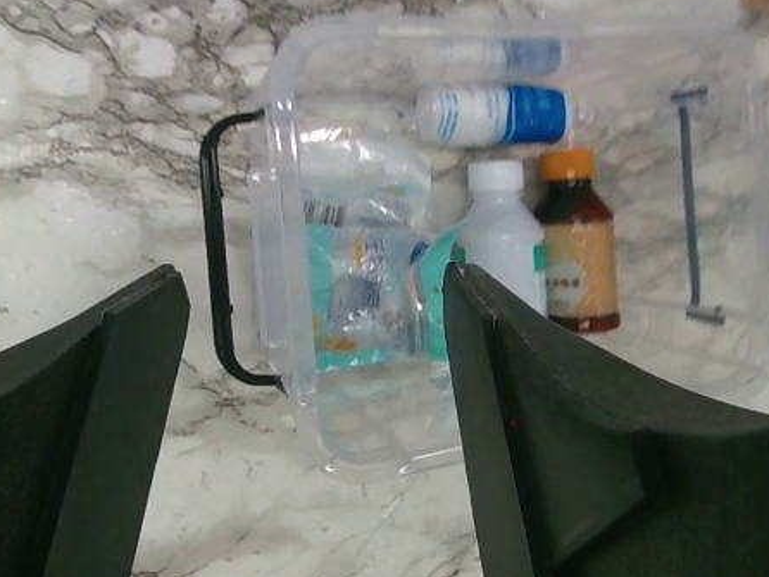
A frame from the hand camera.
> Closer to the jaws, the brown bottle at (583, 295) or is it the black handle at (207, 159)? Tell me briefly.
Pretty sure it's the black handle.
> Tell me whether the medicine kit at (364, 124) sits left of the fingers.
no
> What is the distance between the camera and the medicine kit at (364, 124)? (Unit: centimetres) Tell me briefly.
Approximately 36.6 centimeters.
